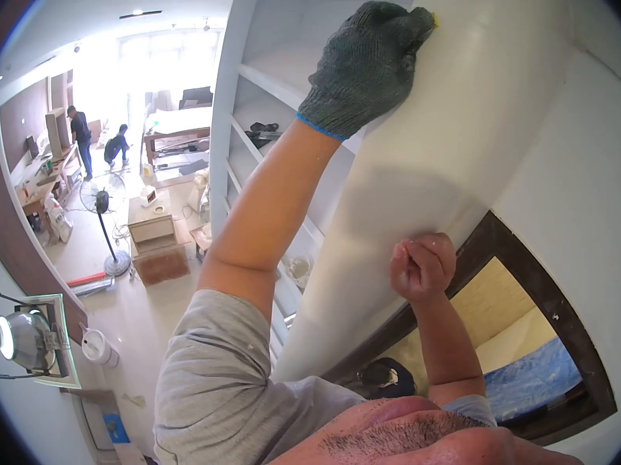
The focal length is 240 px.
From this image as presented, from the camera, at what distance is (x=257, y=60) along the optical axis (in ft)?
2.401

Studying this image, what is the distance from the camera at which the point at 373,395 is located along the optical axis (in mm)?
1540

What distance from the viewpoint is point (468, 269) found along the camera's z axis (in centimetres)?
52.6

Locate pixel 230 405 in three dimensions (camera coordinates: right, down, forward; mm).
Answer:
(-69, 143, 151)

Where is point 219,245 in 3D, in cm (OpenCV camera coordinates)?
(-11.1, 1.6, 27.2)

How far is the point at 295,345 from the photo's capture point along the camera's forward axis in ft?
2.125

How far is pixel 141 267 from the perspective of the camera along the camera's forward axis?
1.880m

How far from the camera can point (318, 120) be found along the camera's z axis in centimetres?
20.8

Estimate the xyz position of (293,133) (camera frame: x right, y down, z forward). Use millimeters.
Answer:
(-18, -102, 232)

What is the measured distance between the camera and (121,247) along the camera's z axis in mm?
2060

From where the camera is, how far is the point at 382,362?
5.324 ft

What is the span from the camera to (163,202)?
174.8 centimetres
